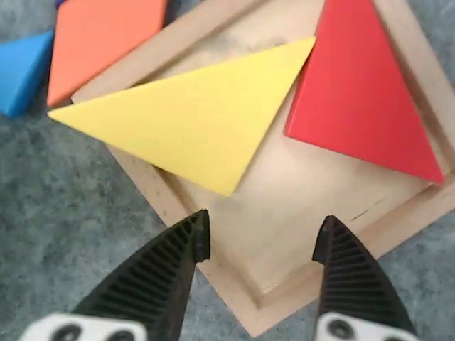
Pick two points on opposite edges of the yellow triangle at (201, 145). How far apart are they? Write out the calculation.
Physical size ~ 4.7 cm
Edge pixels: (181, 74), (214, 192)
Size in the image = sqrt((214 - 181)**2 + (192 - 74)**2) = 123 px
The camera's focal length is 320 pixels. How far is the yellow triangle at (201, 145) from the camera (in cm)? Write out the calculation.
Depth = focal length * physical size / size in the image = 320 * 4.7 / 123 = 12.2 cm
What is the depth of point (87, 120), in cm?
10.6
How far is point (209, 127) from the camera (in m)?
0.125
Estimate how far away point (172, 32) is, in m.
0.125
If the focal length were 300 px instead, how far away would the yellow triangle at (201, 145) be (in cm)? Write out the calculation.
Depth = focal length * physical size / size in the image = 300 * 4.7 / 123 = 11.5 cm
